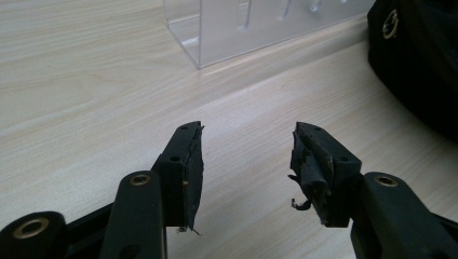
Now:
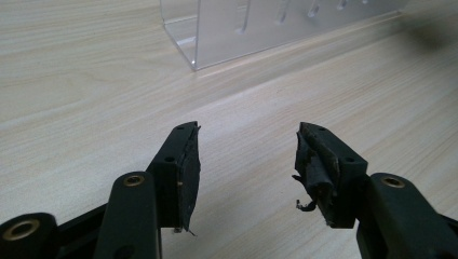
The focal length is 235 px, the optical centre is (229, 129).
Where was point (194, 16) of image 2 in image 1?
[197, 15]
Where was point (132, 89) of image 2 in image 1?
[138, 88]
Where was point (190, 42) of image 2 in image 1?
[194, 42]
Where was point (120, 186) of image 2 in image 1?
on the gripper
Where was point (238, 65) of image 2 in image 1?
[242, 62]
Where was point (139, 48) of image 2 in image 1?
[145, 48]
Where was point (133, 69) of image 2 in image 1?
[139, 69]
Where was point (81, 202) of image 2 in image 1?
[93, 198]
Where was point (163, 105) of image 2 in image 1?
[169, 103]
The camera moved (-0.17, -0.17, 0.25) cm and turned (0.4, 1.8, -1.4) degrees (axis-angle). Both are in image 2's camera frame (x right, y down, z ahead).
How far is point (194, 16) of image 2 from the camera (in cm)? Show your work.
In image 1: (197, 15)
Lens distortion: small
With the camera's turn undone = (197, 15) rotated by (-0.4, -1.8, 1.4) degrees = (192, 16)
Parallax in x = 192 - 194 = -2 px, too small to triangulate
Depth ≈ 22.3 cm
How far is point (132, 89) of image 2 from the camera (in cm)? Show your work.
In image 1: (138, 88)
Lens distortion: small
With the camera's turn undone = (138, 88) rotated by (-0.4, -1.8, 1.4) degrees = (131, 87)
Parallax in y = 87 - 89 = -2 px, too small to triangulate
Depth ≈ 17.1 cm
